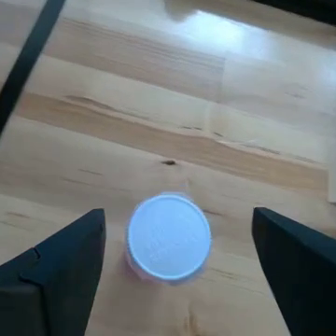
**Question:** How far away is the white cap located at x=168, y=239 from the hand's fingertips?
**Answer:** Right now, the white cap located at x=168, y=239 is 1.7 centimetres from the gripper tips.

